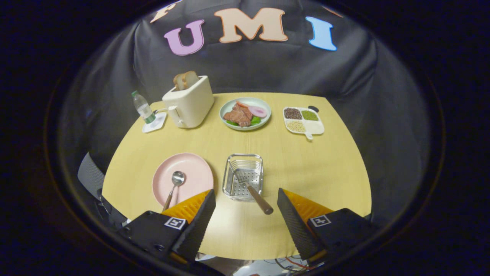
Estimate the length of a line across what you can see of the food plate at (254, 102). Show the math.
Real size ≈ 20.9 cm
Edges: (219, 114), (270, 114)
Size in the image = 270 - 219 = 51 px
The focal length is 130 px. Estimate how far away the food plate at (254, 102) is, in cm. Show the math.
Depth = focal length * real size / size in the image = 130 * 20.9 / 51 = 53.3 cm
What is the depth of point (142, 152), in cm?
40.5
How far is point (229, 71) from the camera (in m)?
0.618
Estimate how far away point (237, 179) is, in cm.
31.2
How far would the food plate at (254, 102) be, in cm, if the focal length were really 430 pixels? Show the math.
Depth = focal length * real size / size in the image = 430 * 20.9 / 51 = 176.2 cm
